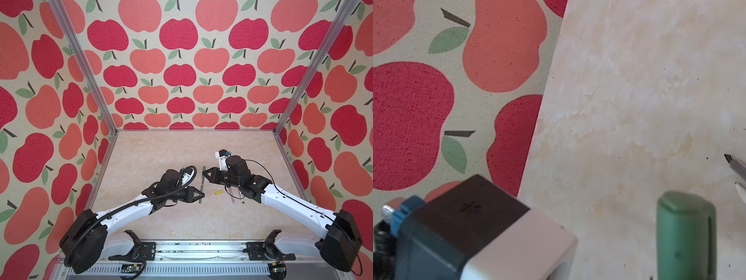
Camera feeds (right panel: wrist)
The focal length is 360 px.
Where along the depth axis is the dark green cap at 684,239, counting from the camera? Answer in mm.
79

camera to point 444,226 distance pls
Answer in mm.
130

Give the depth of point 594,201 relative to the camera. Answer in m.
0.485

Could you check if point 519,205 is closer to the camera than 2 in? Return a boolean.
False

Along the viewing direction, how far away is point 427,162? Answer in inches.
27.1

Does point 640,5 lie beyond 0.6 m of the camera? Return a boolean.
False

